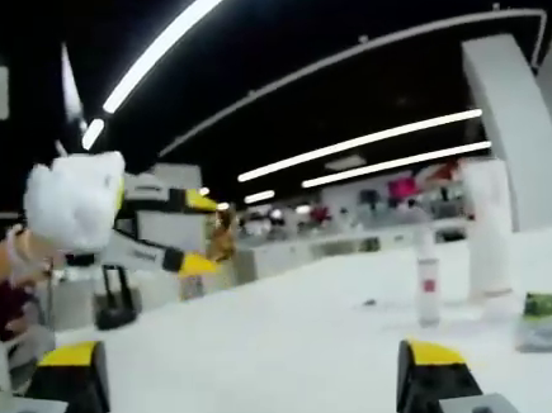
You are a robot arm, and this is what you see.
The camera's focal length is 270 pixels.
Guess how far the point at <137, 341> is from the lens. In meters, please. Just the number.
0.354
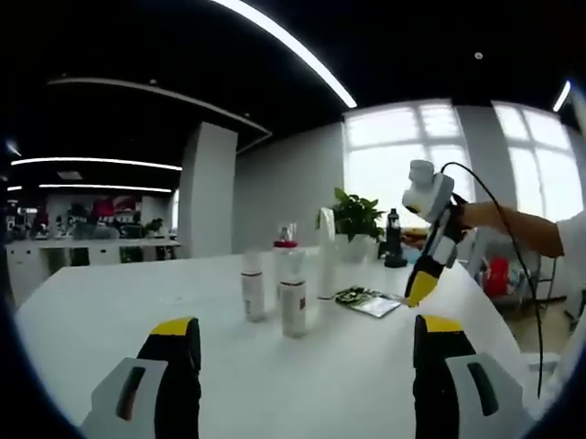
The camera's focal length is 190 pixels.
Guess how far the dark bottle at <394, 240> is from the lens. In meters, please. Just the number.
0.803
